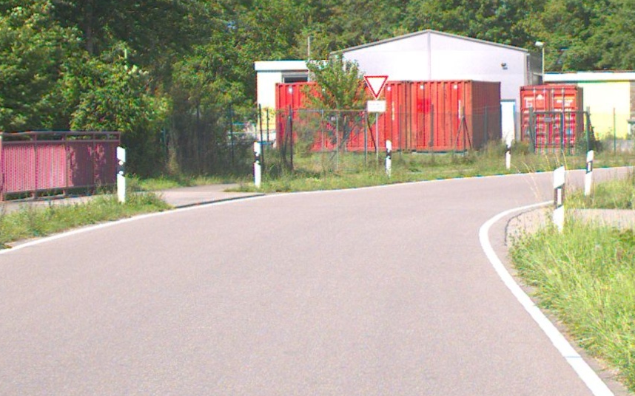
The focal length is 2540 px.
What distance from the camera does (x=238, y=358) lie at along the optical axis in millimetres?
16069

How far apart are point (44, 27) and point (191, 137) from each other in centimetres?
1914

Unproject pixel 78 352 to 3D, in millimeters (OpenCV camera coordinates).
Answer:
(-1563, 1009, 16702)

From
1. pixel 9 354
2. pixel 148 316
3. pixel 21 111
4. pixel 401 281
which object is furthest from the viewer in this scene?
pixel 21 111

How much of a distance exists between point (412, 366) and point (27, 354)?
8.53 ft

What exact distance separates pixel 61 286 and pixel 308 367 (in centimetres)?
804

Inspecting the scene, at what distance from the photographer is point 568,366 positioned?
1585 cm

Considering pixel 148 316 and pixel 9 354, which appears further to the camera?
pixel 148 316

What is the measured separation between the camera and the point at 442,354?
1661 centimetres

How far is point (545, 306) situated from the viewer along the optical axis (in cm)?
2145

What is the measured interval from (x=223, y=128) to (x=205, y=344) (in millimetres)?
46642

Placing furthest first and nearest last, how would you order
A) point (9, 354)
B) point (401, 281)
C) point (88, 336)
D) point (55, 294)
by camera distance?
point (401, 281) → point (55, 294) → point (88, 336) → point (9, 354)

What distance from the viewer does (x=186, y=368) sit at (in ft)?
50.7

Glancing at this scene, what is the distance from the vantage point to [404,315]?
1995 cm

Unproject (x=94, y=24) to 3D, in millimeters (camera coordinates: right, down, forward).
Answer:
(-4949, -3833, 56405)

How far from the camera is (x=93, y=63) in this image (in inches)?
2240

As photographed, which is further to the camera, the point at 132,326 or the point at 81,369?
the point at 132,326

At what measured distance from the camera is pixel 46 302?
834 inches

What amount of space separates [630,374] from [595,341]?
234 cm

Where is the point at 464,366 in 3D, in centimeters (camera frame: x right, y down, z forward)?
(92, 105, 1582)

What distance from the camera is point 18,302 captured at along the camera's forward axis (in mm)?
21304

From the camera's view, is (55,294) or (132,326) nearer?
(132,326)

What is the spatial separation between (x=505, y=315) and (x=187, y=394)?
655cm
